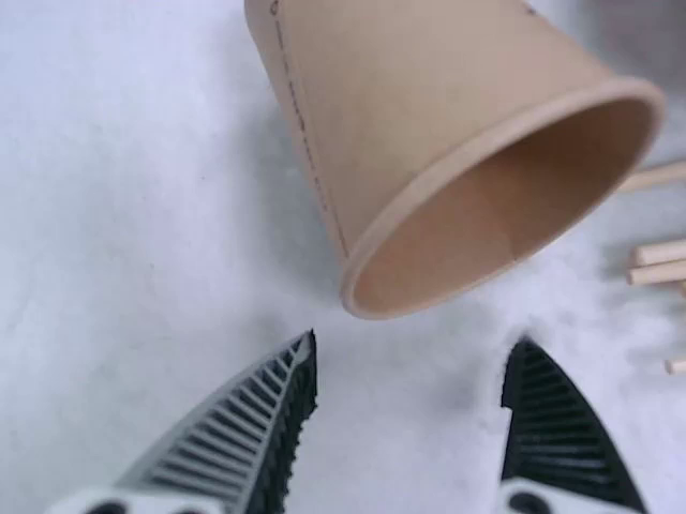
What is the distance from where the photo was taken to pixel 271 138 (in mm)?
163

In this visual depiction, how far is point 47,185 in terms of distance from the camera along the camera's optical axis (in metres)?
0.171

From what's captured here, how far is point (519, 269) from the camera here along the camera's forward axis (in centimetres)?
15.3

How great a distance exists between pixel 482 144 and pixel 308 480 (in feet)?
0.402

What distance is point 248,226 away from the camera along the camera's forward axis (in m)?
0.161

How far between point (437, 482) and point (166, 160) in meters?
0.135

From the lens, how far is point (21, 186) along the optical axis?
0.564 ft

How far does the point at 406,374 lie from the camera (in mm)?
151

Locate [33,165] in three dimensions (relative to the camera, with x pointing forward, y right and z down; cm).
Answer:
(17.2, -10.5, -3.0)

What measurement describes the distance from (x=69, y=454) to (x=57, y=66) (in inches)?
5.29

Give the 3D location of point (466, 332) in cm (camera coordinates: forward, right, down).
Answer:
(15.3, 4.2, 2.6)

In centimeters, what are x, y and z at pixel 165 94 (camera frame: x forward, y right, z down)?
(16.7, -5.6, -5.3)

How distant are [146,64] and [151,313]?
85mm

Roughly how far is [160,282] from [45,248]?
0.043 meters

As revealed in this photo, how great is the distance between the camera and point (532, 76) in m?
0.078

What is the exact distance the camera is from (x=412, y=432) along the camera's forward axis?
0.150m

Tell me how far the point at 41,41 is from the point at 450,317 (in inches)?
6.80

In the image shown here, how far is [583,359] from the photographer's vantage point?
0.487ft
